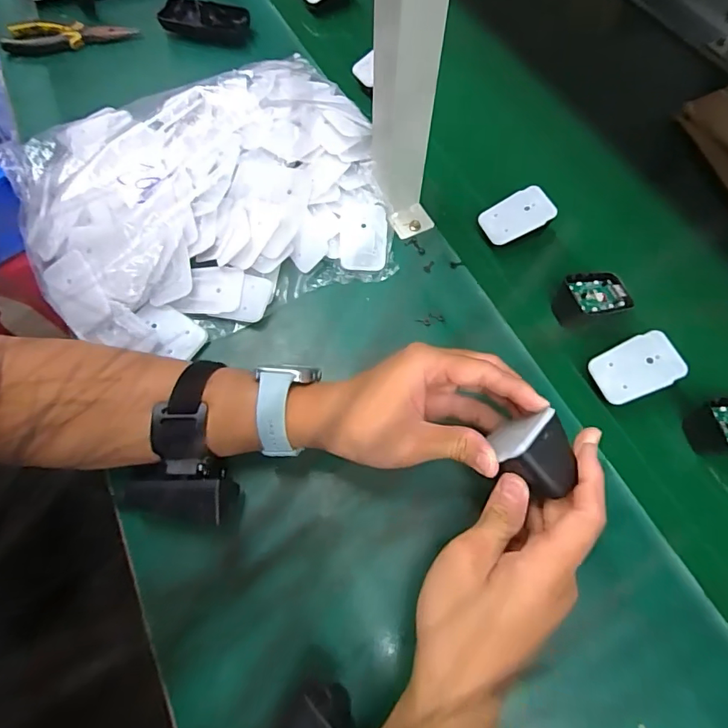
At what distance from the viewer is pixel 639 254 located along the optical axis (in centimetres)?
47.4

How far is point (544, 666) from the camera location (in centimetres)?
34.3

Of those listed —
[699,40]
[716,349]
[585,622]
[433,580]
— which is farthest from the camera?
[699,40]

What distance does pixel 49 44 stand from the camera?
22.90 inches

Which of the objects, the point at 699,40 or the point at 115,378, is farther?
the point at 699,40

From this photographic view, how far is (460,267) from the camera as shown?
457 mm

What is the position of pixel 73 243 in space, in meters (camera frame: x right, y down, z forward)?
(-0.261, -0.114, 0.439)

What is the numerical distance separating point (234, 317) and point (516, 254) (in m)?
0.29

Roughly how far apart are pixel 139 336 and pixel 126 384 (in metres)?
0.07

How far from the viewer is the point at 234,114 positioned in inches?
19.20

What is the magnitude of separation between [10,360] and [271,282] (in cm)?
19.6

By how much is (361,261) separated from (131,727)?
395mm

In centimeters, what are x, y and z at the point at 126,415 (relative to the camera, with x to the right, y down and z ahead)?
(-16.9, 3.2, 36.4)

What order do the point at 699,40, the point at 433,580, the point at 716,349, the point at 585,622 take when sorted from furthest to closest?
the point at 699,40 → the point at 716,349 → the point at 585,622 → the point at 433,580

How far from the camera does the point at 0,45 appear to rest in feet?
1.88

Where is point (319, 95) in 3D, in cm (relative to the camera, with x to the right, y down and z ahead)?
(-4.9, -30.5, 50.4)

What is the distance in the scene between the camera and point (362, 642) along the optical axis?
1.137ft

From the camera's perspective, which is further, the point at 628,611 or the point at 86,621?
the point at 86,621

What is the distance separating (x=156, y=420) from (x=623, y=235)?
477mm

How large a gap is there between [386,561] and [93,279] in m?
0.34

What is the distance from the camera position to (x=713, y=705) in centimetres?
33.7

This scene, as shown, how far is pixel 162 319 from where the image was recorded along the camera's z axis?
0.43 meters

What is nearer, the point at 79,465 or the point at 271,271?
the point at 79,465
